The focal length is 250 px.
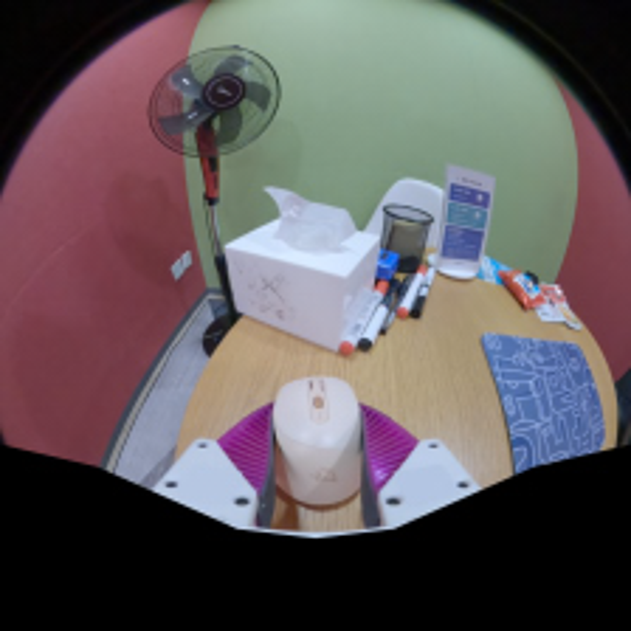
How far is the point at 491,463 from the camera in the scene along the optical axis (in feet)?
0.483

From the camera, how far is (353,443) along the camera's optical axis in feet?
0.392

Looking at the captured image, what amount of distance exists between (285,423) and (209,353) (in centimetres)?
118.0

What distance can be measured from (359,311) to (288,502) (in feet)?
0.688

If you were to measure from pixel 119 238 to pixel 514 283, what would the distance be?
4.141 feet

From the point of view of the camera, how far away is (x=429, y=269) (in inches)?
15.23

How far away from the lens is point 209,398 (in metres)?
0.210

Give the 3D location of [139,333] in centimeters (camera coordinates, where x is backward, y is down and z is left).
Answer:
(-93.3, 8.9, 82.6)

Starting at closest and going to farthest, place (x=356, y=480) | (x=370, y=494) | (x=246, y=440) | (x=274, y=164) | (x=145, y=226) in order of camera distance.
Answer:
1. (x=370, y=494)
2. (x=246, y=440)
3. (x=356, y=480)
4. (x=145, y=226)
5. (x=274, y=164)

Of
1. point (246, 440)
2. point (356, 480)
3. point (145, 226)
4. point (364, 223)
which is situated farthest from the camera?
point (364, 223)

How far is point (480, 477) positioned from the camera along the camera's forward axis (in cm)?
13.9

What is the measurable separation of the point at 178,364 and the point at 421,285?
120.1 centimetres

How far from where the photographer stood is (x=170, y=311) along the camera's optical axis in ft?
3.853

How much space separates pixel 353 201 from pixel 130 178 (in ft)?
3.396

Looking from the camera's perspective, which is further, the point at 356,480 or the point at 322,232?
the point at 322,232

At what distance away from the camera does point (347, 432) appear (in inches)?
4.64

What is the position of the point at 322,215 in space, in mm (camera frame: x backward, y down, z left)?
(-221, -94, -6)

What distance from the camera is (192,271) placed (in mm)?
1354

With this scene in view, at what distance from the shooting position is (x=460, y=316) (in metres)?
0.312

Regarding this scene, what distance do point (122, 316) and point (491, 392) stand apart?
1.188 meters

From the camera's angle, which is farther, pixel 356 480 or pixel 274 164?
pixel 274 164

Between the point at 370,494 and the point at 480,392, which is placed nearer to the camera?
the point at 370,494

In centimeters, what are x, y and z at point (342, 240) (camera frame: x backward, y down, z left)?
(-23.3, -7.2, -2.6)
